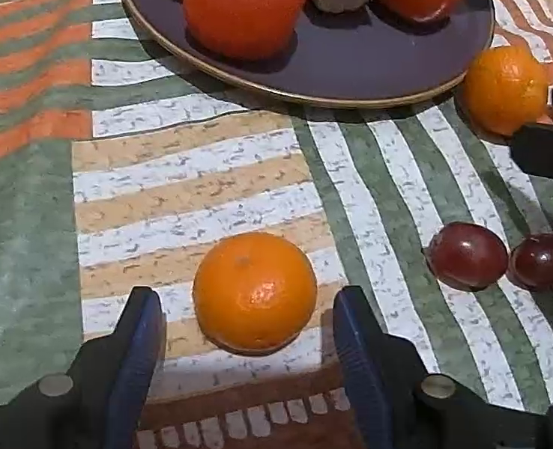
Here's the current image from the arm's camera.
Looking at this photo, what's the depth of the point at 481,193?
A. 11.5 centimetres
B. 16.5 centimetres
B

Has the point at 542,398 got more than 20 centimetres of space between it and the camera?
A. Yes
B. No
B

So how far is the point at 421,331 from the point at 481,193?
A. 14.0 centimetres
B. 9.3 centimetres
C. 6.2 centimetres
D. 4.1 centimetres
C

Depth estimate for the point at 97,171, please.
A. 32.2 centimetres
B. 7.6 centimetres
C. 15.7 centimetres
C

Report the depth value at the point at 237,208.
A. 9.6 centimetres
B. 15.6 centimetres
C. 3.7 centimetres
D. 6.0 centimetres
B

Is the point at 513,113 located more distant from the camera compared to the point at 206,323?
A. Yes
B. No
A

